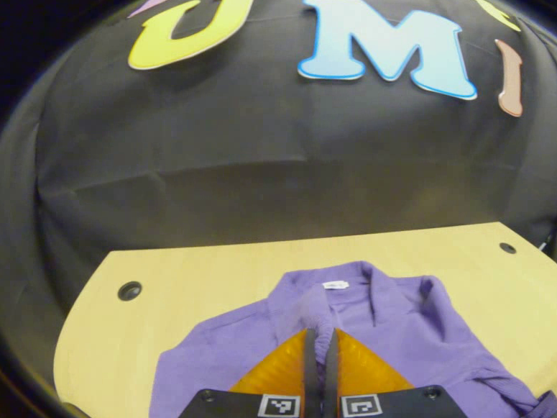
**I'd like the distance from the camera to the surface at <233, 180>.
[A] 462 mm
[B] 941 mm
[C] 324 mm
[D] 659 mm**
[A]

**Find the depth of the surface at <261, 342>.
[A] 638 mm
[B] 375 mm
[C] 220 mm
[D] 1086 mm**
[C]

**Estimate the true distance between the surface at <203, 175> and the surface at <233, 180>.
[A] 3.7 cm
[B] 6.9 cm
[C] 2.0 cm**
[B]

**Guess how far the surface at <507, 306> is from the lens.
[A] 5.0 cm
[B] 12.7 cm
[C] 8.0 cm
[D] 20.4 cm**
[D]

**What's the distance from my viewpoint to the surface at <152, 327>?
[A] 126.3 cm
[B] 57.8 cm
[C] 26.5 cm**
[C]

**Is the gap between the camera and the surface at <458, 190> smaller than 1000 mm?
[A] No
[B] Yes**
[B]

